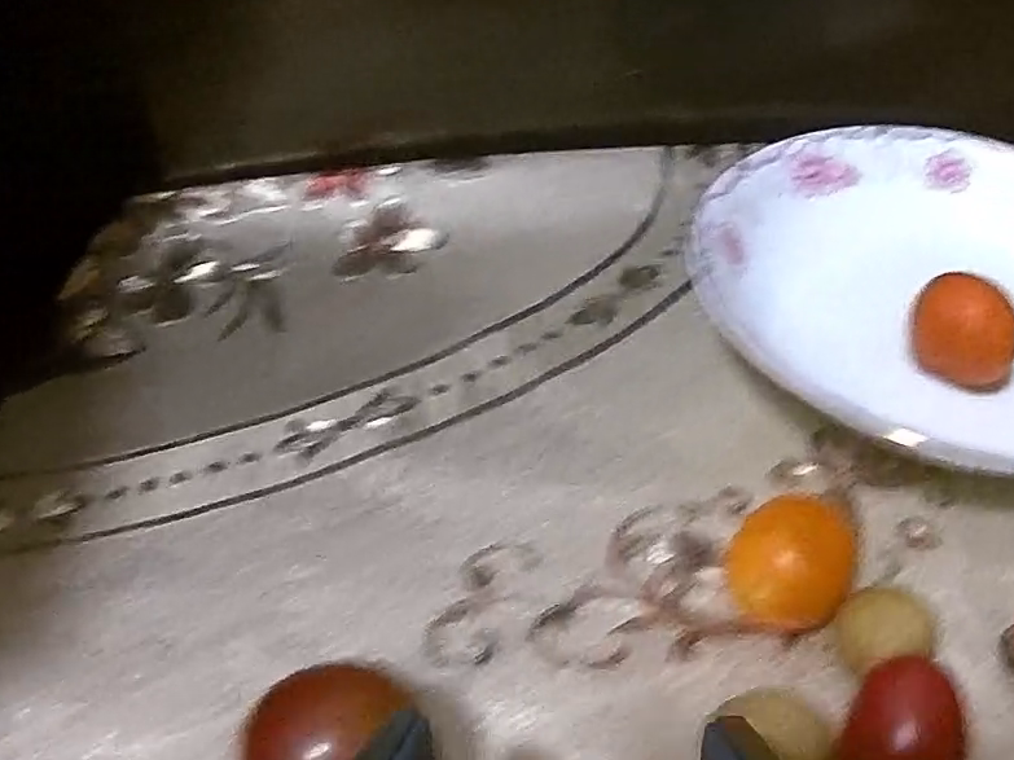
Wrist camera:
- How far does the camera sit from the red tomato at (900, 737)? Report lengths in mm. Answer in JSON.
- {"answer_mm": 183}
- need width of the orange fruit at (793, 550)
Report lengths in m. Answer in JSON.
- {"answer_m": 0.031}
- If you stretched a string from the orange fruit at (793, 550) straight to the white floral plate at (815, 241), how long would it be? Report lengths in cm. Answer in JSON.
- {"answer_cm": 15.1}
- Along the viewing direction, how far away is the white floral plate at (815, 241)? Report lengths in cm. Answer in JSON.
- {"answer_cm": 32.0}
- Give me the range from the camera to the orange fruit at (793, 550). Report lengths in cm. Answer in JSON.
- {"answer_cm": 21.5}
